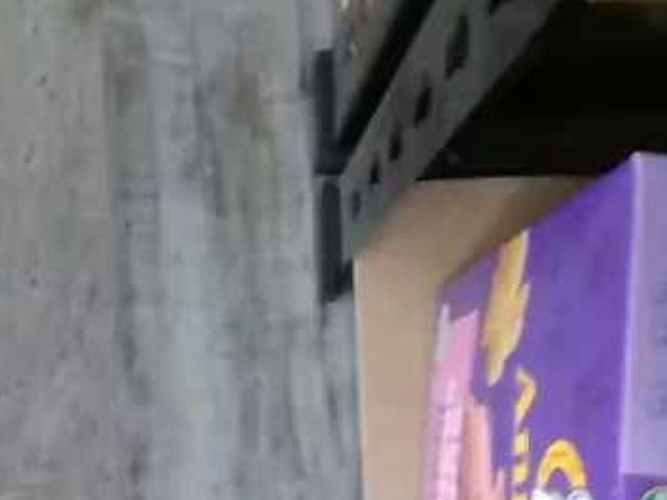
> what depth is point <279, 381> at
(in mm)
470 mm
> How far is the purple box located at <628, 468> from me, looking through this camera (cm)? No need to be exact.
20 cm
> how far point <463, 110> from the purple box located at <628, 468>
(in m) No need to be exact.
0.09 m
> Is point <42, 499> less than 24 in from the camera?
yep
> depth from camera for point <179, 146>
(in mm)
483 mm
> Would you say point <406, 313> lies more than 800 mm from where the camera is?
nope
